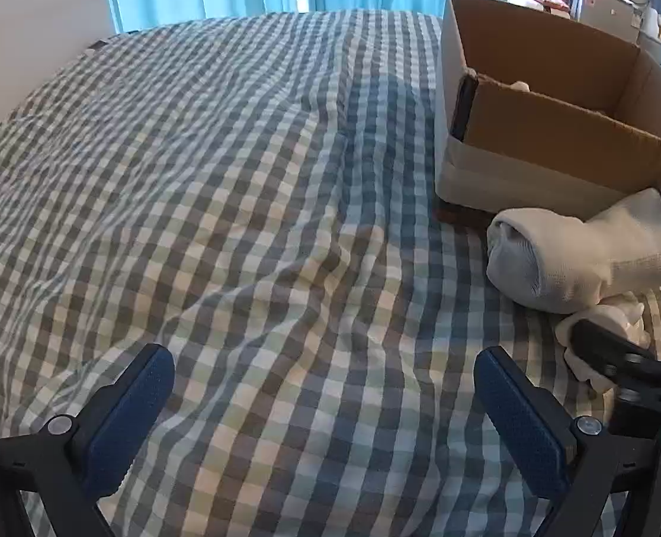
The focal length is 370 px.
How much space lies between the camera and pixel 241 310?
181 mm

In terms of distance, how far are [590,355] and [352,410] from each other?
11.8cm

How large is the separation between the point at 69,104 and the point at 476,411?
52.8 centimetres

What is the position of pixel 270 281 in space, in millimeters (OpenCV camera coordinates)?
(-31, 7, 185)

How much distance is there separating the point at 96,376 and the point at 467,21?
1.272 ft

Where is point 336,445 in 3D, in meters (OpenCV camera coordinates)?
(0.003, 0.074, 0.140)

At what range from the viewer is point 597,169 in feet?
0.534

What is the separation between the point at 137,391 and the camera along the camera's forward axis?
0.268 feet

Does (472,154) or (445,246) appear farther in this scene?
(445,246)

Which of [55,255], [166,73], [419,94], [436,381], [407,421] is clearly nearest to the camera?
[407,421]

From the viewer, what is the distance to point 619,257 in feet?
0.487

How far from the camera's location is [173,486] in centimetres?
11.9

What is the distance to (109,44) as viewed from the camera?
0.459m

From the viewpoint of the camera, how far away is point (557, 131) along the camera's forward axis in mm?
155

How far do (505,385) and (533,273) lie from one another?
0.274ft

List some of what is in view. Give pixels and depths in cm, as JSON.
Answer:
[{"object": "sock", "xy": [583, 247], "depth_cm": 14.7}, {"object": "glove", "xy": [606, 316], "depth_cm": 14.7}, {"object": "box", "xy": [562, 117], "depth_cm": 14.8}]

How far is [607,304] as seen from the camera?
0.508 feet

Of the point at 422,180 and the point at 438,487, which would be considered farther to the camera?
the point at 422,180
